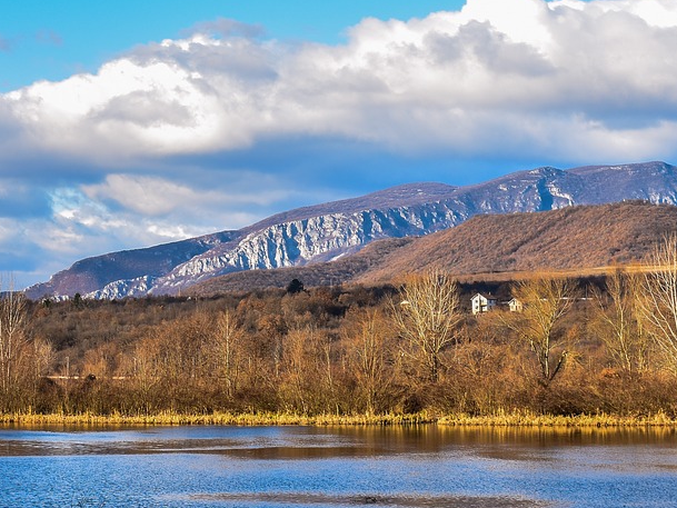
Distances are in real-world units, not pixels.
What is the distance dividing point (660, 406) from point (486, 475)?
27.4 meters

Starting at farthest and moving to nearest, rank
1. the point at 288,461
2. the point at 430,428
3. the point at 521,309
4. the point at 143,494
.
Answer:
the point at 521,309 → the point at 430,428 → the point at 288,461 → the point at 143,494

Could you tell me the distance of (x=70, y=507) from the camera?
1096 inches

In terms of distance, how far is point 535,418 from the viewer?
205 feet

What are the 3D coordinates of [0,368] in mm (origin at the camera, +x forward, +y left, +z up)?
(72863, 21809, -7392)

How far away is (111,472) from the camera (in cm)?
3682

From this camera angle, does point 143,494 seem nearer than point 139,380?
Yes

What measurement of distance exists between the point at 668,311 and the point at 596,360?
20.6ft

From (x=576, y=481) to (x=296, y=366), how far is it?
37.2m

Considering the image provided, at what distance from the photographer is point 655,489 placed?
3292cm

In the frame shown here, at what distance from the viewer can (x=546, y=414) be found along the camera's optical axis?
62.4 meters

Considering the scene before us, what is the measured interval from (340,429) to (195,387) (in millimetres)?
11624

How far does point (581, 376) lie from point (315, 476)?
29590mm

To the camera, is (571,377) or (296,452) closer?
(296,452)

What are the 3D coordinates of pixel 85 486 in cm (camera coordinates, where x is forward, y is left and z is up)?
(3269, 732, -671)

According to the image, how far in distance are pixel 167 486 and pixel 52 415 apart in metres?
35.8

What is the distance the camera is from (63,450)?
46596mm

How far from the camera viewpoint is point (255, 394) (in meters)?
68.5

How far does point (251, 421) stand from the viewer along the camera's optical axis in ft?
220

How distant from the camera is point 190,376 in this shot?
237ft

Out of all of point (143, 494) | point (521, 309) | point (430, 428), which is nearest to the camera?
point (143, 494)

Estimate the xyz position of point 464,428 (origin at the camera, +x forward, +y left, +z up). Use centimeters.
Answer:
(6010, -668, -928)

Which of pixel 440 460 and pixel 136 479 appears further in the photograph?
pixel 440 460
